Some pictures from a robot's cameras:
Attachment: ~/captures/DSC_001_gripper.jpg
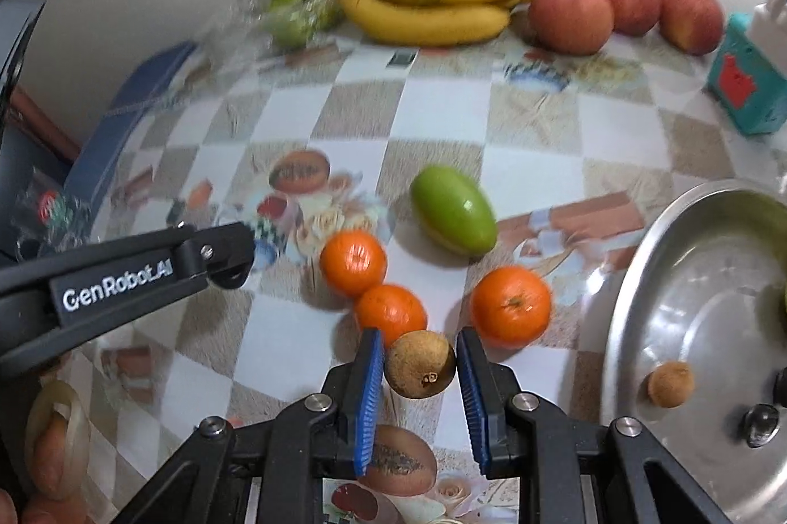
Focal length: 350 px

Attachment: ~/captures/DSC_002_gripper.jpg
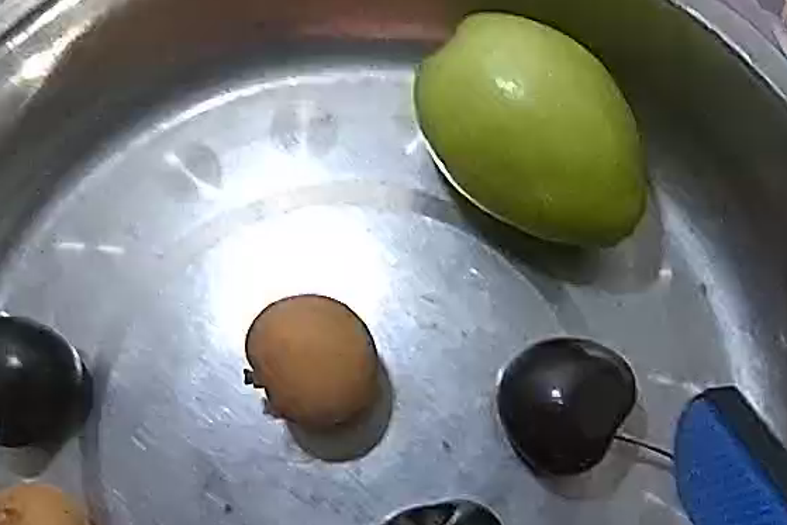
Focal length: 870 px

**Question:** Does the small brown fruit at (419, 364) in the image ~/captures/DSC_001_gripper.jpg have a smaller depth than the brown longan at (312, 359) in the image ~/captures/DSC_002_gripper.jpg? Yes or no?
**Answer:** Yes.

